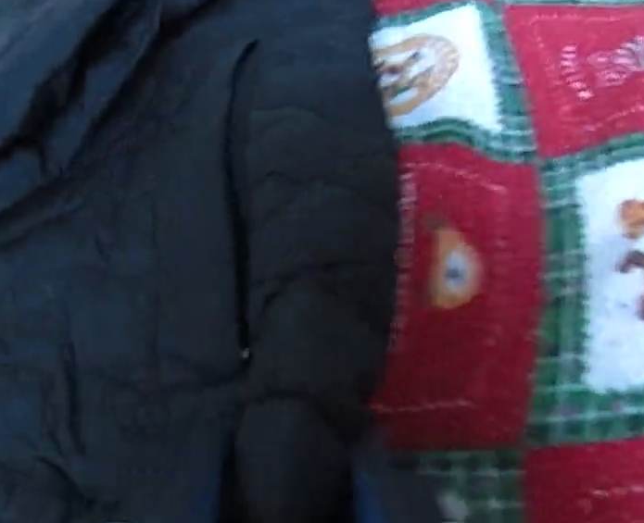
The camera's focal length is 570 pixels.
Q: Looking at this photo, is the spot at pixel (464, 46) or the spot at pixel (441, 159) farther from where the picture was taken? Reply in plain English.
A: It's the spot at pixel (464, 46).
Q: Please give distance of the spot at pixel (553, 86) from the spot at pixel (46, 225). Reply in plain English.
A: They're about 18.9 centimetres apart.
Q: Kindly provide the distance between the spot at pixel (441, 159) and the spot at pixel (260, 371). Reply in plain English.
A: approx 8.9 centimetres
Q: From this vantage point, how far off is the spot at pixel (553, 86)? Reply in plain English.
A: Depth: 18.1 centimetres.
